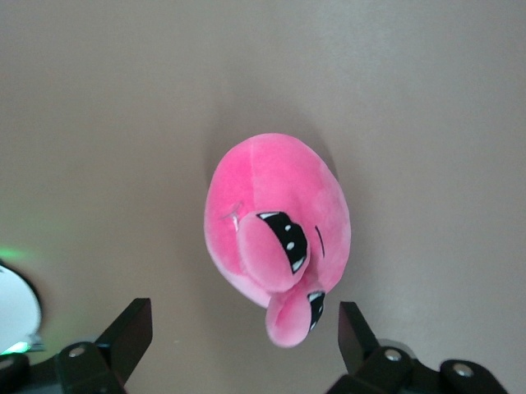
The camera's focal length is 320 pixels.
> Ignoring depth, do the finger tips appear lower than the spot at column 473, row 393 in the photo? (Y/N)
N.
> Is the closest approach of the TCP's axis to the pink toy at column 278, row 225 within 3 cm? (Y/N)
N.
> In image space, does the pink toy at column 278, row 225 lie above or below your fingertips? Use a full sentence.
The pink toy at column 278, row 225 appears above the fingertips in the picture.
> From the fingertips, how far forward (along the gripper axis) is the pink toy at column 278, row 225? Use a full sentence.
Depth-wise, along the approach, the pink toy at column 278, row 225 lies in front of the fingers by 7.4 cm.
